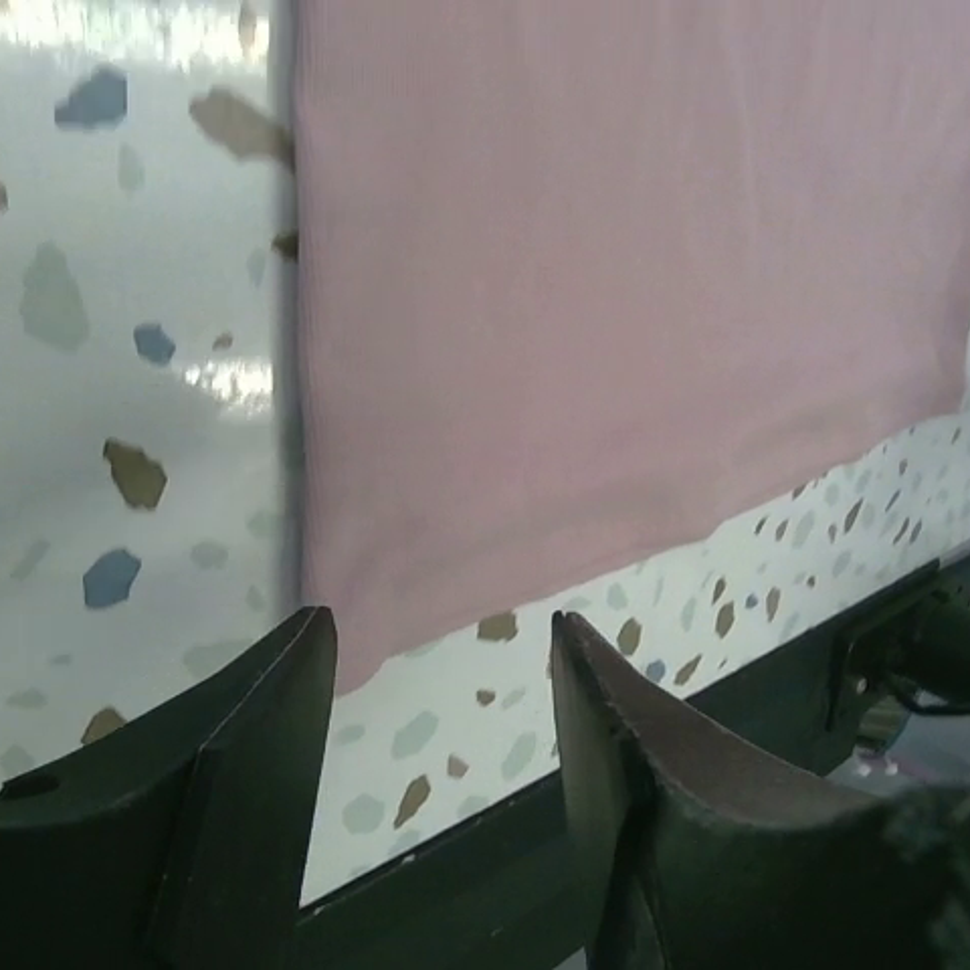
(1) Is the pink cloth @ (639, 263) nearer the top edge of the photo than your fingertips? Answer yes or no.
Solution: yes
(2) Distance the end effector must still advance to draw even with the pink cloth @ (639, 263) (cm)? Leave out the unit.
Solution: 15.2
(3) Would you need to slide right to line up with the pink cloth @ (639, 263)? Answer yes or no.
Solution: yes
